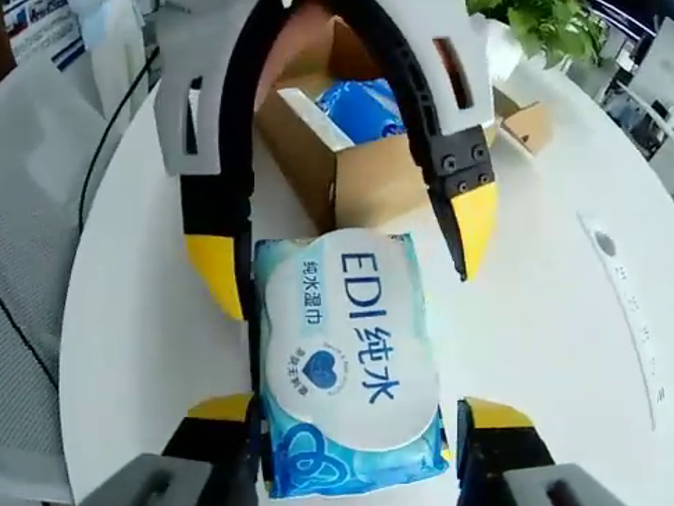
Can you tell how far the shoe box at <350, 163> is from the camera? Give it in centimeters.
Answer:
around 16.1 cm
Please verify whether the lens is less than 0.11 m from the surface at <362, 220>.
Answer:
no
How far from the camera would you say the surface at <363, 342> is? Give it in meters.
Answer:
around 0.120 m
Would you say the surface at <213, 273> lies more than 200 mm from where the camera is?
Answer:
no
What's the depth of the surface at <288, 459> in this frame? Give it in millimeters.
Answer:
around 100 mm
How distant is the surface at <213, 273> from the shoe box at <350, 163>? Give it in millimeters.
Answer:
around 98 mm
